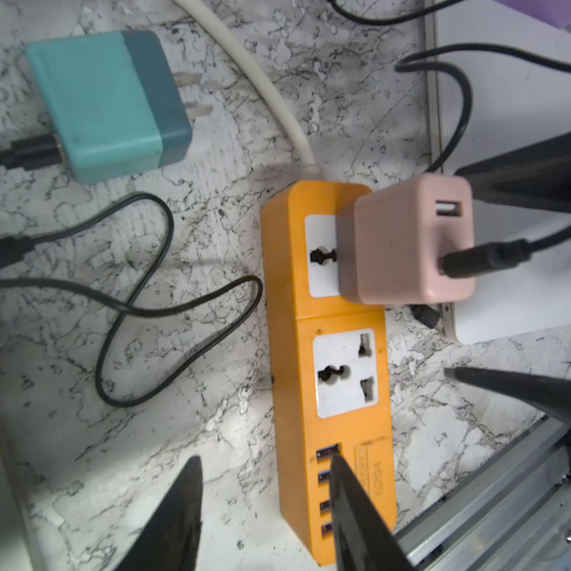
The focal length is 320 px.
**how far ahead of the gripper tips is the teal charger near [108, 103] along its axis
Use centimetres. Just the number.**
6.2

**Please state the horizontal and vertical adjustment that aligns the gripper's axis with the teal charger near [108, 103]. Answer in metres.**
left 0.051, up 0.092

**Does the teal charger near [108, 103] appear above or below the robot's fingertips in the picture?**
above

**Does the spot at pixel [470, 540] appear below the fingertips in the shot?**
yes

